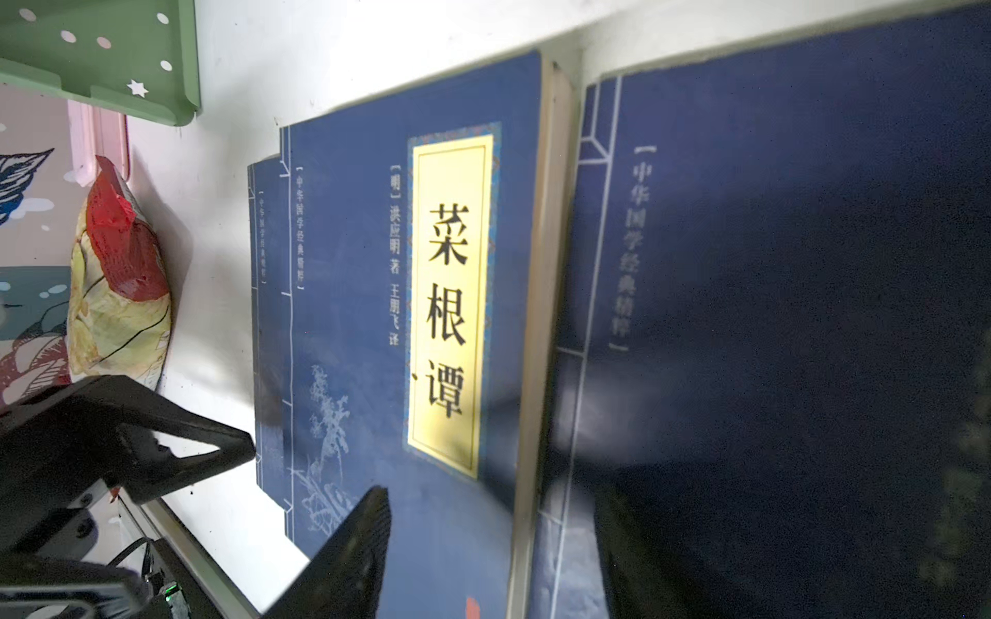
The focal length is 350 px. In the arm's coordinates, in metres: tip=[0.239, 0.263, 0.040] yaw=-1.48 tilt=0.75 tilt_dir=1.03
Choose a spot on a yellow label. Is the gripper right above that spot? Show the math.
Yellow label: pixel (452, 166)
Going straight down, the gripper lands at: (507, 488)
Offset right in the image ≈ -0.015 m
Offset up in the image ≈ 0.087 m
Image right, in the arm's axes = (cos(yaw), sin(yaw)) = (cos(-1.48), sin(-1.48)) = (0.091, -0.996)
Image up, in the arm's axes = (-sin(yaw), cos(yaw)) = (0.996, 0.091)
Move = offset right × image right + offset up × image up = -0.015 × (0.091, -0.996) + 0.087 × (0.996, 0.091) = (0.085, 0.023) m
New position = tip + move = (0.239, 0.263) + (0.085, 0.023) = (0.324, 0.286) m
Distance to move = √(0.085² + 0.023²) = 0.088 m
Lined up (within 0.02 m)? 0.088 ≥ 0.02, so no
